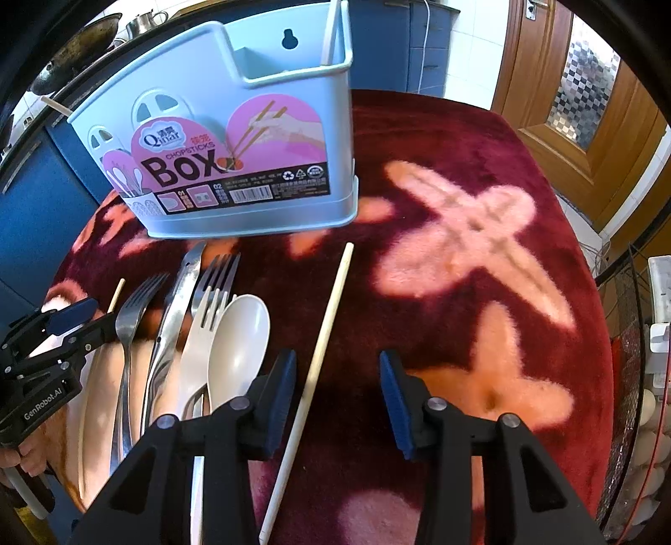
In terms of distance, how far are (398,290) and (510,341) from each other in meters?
0.070

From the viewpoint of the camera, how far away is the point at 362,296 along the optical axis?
135mm

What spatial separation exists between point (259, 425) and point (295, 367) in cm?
4.5

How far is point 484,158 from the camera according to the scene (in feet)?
0.652

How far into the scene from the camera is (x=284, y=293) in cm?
13.8

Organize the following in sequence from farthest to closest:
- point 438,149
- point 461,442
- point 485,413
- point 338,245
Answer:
point 438,149 → point 338,245 → point 485,413 → point 461,442

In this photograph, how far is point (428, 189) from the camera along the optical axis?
176 mm

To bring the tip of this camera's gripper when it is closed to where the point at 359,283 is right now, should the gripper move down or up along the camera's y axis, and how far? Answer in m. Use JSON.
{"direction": "up", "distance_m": 0.041}

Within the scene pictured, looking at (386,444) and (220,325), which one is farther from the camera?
(220,325)

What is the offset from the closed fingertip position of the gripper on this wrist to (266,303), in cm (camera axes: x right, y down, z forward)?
(-3.9, -3.0, 0.7)

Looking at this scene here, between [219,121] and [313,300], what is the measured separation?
0.105 m

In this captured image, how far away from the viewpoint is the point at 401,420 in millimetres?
76

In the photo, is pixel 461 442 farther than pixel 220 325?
No

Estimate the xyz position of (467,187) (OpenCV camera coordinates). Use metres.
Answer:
(0.107, -0.084, 0.177)

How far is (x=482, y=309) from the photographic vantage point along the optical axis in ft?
0.411

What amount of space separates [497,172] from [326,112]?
0.594ft

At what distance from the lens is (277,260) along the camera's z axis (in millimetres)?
149

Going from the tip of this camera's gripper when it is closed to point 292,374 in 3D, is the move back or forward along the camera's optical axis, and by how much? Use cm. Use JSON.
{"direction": "back", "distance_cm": 2.3}

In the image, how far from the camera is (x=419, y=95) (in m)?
0.279

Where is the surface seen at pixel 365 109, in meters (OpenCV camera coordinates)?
(0.035, -0.221, 0.254)

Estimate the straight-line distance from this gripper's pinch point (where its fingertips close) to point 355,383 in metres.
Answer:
0.019

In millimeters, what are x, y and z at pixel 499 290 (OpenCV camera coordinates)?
(97, -1, 130)

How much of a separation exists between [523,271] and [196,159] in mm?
210

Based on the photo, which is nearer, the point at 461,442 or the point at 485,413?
the point at 461,442

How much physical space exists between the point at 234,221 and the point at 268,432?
0.136 meters

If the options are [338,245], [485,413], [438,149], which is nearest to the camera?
[485,413]

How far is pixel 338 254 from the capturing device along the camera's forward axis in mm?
149
